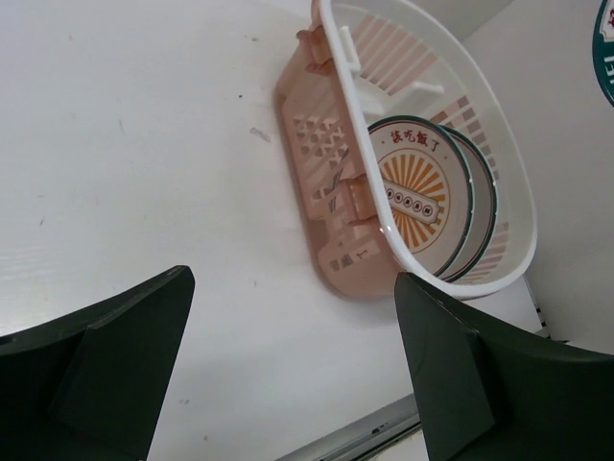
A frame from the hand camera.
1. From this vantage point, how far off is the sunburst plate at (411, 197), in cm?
43.1 cm
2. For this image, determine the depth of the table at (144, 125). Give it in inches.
16.4 in
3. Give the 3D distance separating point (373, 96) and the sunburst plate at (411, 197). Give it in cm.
28.3 cm
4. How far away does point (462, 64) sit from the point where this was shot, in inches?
22.6 in
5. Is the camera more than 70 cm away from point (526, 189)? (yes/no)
no
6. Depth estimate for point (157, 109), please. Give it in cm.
43.2 cm
